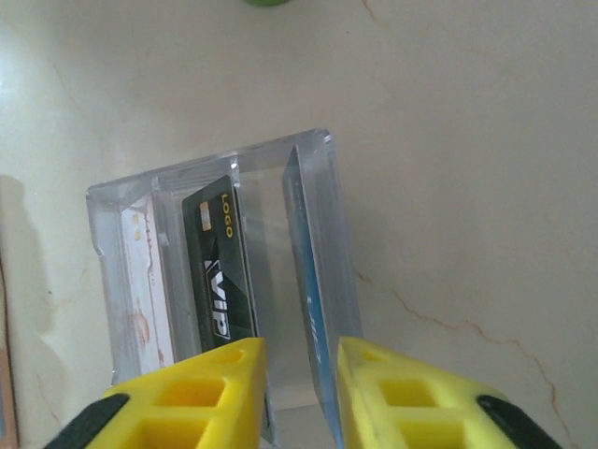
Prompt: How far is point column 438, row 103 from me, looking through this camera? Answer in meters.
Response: Estimated at 0.169 m.

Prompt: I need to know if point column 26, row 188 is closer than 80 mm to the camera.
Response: no

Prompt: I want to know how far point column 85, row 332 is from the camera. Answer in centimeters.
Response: Estimated at 19.4 cm.

